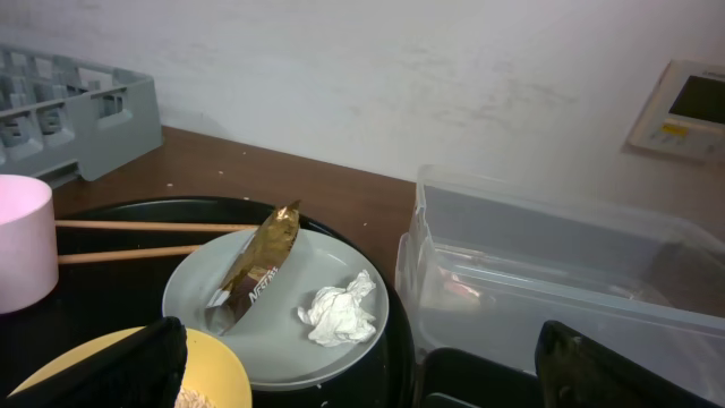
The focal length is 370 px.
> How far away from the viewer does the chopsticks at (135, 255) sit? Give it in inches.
13.7 inches, roughly.
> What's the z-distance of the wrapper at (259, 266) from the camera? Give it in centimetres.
Looks like 33.2 centimetres.
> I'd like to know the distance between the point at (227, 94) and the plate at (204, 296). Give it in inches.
I'd say 15.9 inches.
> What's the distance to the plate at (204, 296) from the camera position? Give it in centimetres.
Looks like 31.8 centimetres.
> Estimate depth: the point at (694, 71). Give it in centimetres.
I'd estimate 49.3 centimetres.
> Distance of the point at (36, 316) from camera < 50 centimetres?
Yes.
